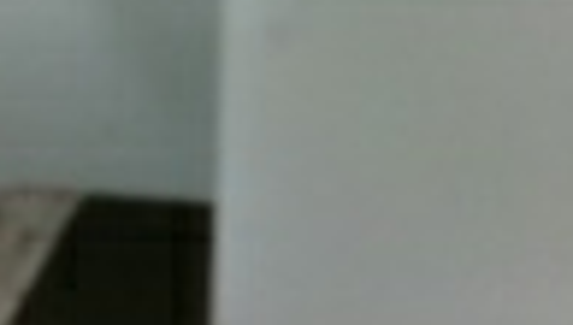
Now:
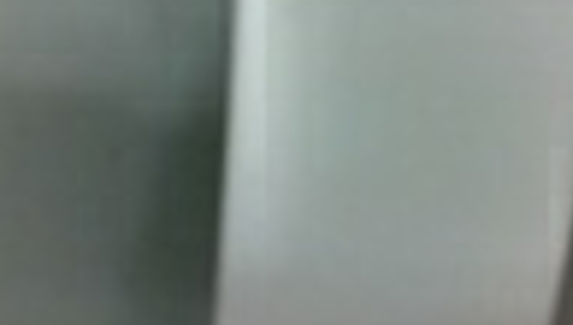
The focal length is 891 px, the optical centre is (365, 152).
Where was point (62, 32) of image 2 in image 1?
out of view
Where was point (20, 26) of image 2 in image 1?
out of view
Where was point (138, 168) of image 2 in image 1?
out of view
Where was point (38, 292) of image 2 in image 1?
out of view
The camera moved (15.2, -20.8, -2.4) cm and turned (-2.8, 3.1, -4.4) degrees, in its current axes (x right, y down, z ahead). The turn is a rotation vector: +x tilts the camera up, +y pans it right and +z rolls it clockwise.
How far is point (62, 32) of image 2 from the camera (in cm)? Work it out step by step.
In image 1: out of view, so can't triangulate
Depth by eye ≈ 8.6 cm
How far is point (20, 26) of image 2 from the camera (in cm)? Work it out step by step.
In image 1: out of view, so can't triangulate
Depth by eye ≈ 8.6 cm
